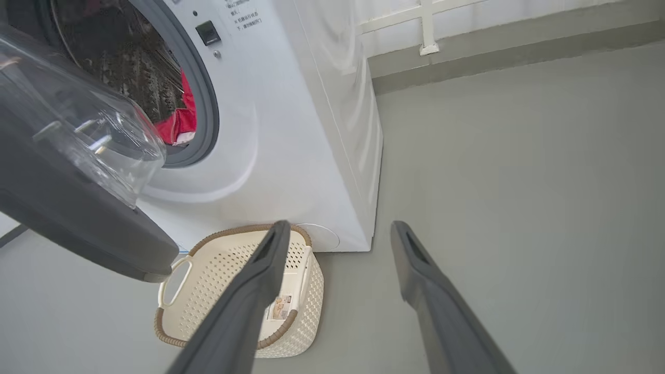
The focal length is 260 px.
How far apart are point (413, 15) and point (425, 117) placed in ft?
1.487

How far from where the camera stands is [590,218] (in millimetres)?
450

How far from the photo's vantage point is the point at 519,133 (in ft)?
2.153

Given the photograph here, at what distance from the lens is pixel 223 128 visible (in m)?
0.381

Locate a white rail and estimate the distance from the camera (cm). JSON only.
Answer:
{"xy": [425, 31], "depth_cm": 98.1}

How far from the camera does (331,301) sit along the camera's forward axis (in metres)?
0.516

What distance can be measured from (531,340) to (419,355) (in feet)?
0.539

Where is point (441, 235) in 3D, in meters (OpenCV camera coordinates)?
(0.229, 0.054, 0.534)

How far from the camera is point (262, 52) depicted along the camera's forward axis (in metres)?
0.269

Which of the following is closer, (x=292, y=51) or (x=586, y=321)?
(x=292, y=51)

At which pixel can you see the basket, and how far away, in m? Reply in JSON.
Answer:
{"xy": [223, 269], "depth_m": 0.595}

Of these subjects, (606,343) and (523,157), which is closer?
(606,343)

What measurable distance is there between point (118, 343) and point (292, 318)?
0.576 m

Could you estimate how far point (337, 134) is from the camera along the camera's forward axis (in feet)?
1.251

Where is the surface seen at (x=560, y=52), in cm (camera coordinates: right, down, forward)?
(77.1, -53.3, 82.1)

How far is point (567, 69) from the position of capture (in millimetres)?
773

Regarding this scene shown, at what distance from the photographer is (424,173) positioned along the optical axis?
26.52 inches

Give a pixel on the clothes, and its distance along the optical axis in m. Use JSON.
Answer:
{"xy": [180, 122], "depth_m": 0.467}

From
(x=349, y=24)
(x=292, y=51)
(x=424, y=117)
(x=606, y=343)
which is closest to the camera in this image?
(x=292, y=51)

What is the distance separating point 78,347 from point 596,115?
58.53 inches
